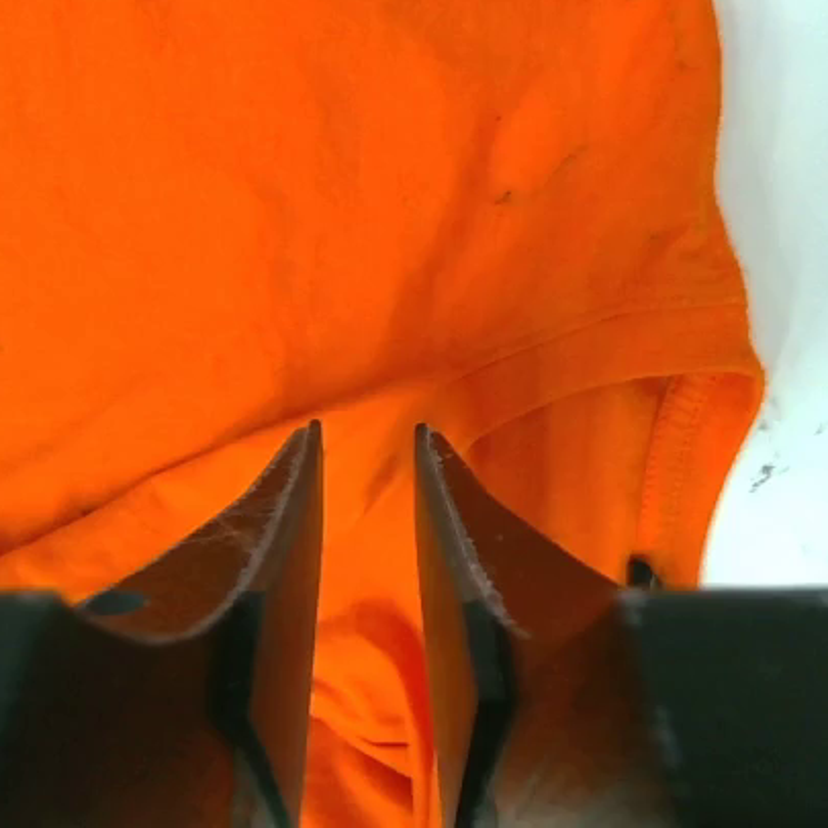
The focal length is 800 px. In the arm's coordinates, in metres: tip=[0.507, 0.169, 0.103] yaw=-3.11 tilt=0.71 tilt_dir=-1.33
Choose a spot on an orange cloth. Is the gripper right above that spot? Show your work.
Orange cloth: pixel (142, 158)
Spot straight below the gripper: (418, 364)
Offset right in the image ≈ -0.079 m
Offset up in the image ≈ 0.059 m
Image right, in the arm's axes = (cos(yaw), sin(yaw)) = (cos(-3.11), sin(-3.11)) = (-1.000, -0.032)
Image up, in the arm's axes = (-sin(yaw), cos(yaw)) = (0.032, -1.000)
Move = offset right × image right + offset up × image up = -0.079 × (-1.000, -0.032) + 0.059 × (0.032, -1.000) = (0.081, -0.056) m
Goal = tip + move = (0.507, 0.169) + (0.081, -0.056) = (0.588, 0.113) m
Length of the move = √(0.081² + (-0.056)²) = 0.098 m
Lined up (within 0.02 m)? 0.098 ≥ 0.02, so no
